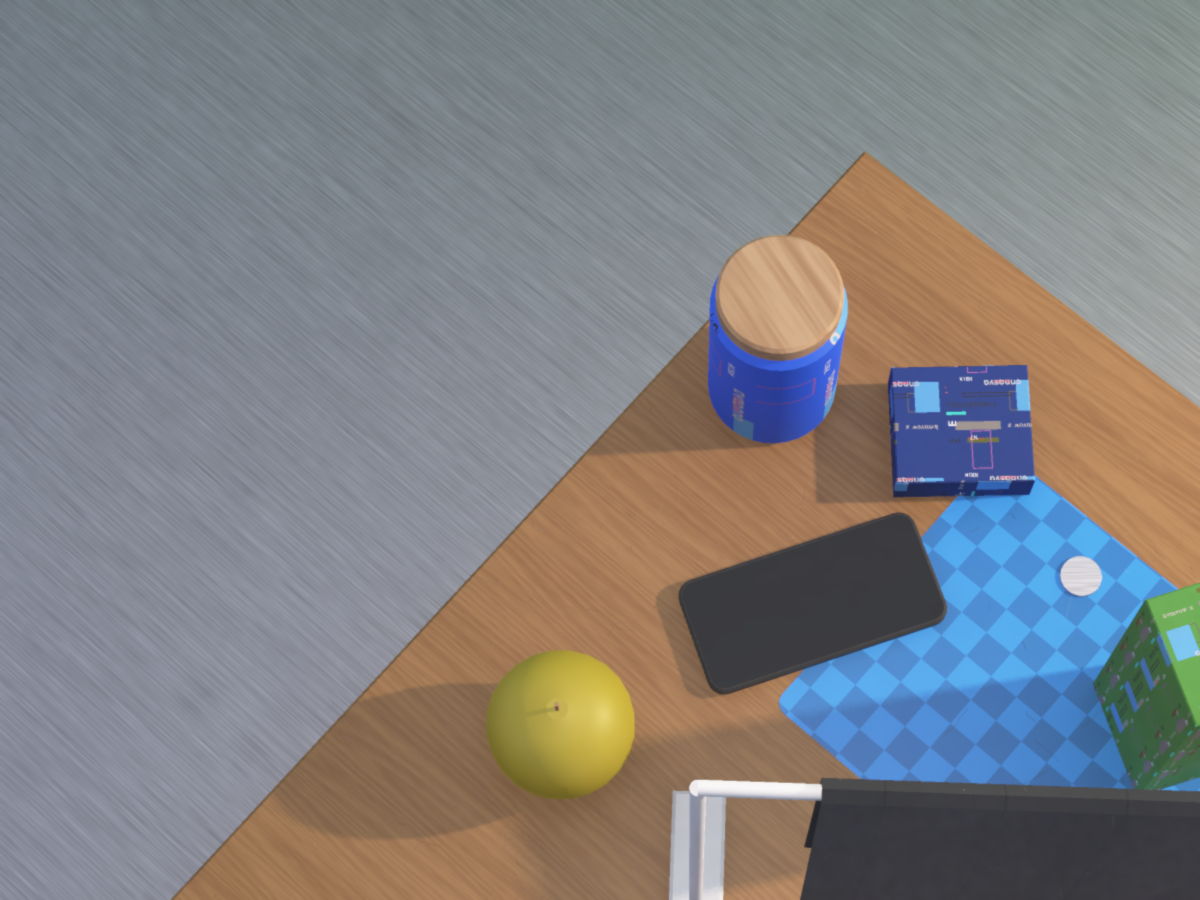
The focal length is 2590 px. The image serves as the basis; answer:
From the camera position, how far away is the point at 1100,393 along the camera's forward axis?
1.534 m

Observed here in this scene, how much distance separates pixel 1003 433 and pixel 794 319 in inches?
6.88

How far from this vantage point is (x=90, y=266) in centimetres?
255.1

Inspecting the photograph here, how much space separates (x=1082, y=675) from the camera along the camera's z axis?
1.479 meters

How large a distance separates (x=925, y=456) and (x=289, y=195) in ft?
3.970

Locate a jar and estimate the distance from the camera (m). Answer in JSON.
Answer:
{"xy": [775, 338], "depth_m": 1.394}

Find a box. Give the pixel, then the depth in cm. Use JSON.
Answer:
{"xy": [960, 431], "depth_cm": 150.0}

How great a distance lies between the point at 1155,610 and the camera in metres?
1.305

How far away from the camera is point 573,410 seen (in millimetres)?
2486

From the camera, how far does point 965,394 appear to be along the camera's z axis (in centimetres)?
150.7

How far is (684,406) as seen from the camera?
154.0 cm

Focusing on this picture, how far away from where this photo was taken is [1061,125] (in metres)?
2.567

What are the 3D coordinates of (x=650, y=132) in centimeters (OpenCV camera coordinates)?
(5.0, -31.7, 257.9)

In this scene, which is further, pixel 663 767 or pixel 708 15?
pixel 708 15

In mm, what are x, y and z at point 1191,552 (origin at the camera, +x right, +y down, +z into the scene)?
(343, 59, 1501)

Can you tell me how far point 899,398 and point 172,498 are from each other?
1.128 metres

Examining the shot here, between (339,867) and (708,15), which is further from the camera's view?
(708,15)

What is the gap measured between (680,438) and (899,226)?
0.191m

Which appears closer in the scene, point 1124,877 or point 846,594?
point 1124,877
